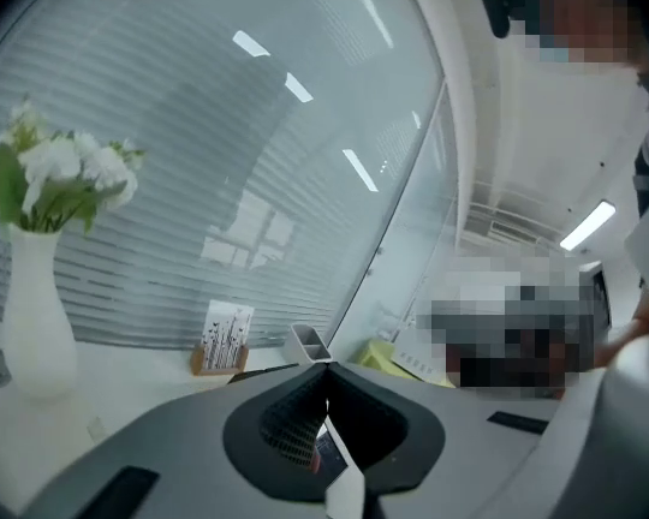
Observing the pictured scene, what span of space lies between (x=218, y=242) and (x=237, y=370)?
260 mm

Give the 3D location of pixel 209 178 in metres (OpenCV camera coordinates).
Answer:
(-0.192, -0.140, 0.266)

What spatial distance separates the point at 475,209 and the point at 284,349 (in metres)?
3.862

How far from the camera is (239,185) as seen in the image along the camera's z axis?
1.012ft

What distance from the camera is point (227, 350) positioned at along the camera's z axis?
11.72 inches

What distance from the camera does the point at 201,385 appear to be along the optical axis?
0.761 ft

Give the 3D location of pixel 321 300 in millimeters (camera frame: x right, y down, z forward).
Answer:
(-10, 141, 603)

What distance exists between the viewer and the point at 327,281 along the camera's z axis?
0.591m

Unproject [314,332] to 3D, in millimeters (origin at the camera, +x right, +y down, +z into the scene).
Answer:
(-31, 216, 512)

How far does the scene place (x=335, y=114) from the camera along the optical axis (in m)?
0.389

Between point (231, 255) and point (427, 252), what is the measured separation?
151.1cm

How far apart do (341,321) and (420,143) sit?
2.931ft

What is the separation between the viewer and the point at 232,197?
0.306 metres

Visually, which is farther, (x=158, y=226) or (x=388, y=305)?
(x=388, y=305)

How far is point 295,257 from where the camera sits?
1.511 ft

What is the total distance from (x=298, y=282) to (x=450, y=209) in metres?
1.866

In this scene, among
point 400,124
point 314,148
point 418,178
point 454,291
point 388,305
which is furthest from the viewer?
point 454,291

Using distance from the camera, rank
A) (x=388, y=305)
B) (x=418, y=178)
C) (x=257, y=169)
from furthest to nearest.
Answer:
(x=388, y=305) > (x=418, y=178) > (x=257, y=169)

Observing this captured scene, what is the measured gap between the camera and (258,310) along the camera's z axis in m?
0.429

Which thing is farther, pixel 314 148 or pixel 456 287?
pixel 456 287

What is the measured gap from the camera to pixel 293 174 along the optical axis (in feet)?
1.243

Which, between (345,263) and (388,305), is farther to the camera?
(388,305)

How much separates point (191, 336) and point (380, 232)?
70.8 centimetres
